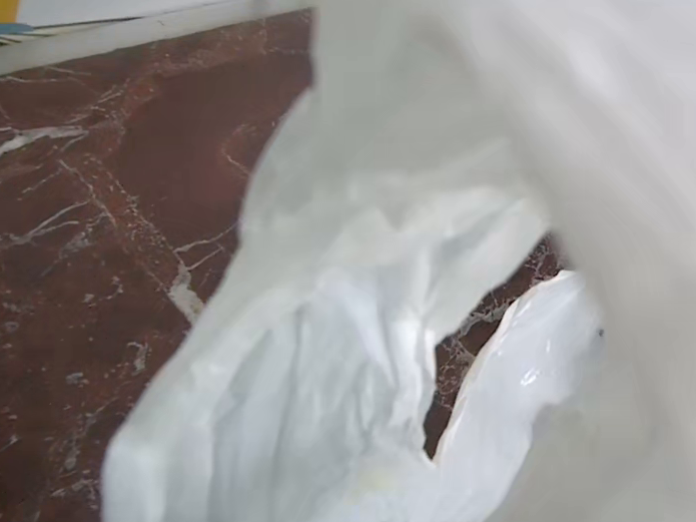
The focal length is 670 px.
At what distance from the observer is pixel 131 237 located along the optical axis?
1.336 ft

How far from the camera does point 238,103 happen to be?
1.491 ft

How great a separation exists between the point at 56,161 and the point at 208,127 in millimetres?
76

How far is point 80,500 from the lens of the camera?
350 mm

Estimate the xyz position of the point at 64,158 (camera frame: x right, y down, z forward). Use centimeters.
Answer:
(-14.1, -5.3, 42.3)

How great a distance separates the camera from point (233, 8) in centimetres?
49.8

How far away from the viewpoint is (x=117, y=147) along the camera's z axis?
431 mm

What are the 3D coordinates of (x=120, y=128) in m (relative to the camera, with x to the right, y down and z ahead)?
(-0.119, -0.071, 0.436)

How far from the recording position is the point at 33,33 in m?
0.47

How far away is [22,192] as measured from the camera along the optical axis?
41.2 cm

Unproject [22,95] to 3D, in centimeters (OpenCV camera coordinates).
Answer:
(-16.5, -8.6, 43.7)

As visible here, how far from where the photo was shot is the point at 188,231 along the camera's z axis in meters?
0.41

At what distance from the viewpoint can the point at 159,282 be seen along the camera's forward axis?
0.40m
